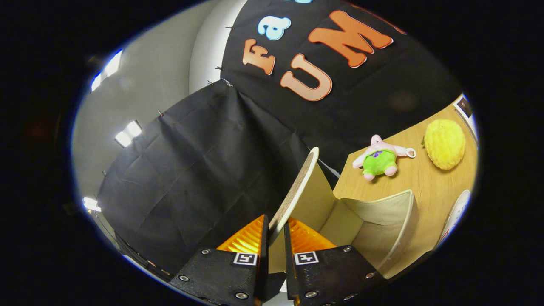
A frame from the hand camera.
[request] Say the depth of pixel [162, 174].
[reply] 68.8 centimeters
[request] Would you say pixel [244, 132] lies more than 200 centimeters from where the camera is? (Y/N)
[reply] N
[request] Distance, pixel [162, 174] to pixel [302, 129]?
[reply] 108.6 centimeters
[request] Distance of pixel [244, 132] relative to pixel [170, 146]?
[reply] 56.4 centimeters
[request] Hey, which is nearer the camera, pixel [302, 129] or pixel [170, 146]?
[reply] pixel [170, 146]
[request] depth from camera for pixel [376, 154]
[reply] 38.9 centimeters
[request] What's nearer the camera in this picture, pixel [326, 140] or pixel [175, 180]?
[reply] pixel [175, 180]
